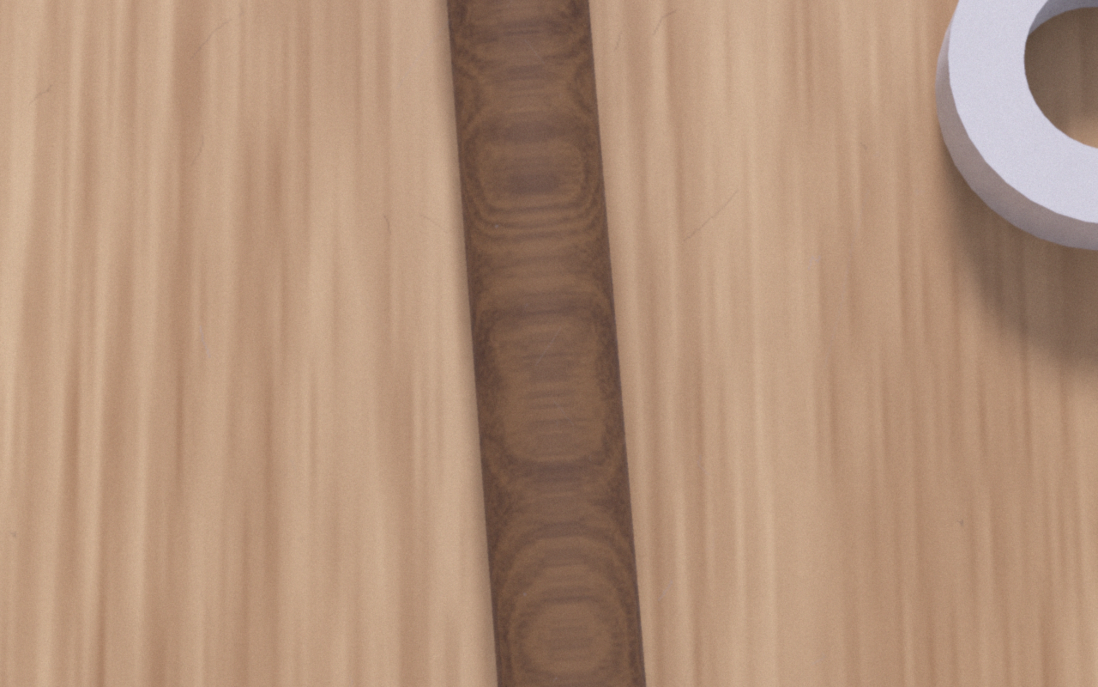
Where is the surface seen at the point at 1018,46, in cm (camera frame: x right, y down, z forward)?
(8.2, -5.1, 53.0)

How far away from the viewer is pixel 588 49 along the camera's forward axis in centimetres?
53.3

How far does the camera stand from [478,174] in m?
0.524

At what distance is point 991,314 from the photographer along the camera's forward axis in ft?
1.774

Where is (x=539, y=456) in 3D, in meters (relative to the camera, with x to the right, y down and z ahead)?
(-0.002, 0.019, 0.510)

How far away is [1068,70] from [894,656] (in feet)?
0.362

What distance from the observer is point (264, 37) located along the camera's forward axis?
551 millimetres

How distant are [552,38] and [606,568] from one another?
0.302 ft

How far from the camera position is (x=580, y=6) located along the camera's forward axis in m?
0.532

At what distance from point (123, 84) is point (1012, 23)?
158 millimetres

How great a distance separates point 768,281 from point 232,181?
0.318ft

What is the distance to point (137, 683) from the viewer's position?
1.733 feet

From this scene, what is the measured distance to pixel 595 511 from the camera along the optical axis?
1.673 feet

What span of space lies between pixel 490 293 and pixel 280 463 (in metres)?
0.050

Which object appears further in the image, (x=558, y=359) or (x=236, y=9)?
(x=236, y=9)

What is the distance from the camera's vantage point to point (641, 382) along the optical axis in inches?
21.20

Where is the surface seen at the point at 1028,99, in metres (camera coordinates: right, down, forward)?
(0.083, -0.042, 0.529)

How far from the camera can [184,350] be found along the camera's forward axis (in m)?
0.540

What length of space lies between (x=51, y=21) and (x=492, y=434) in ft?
0.376
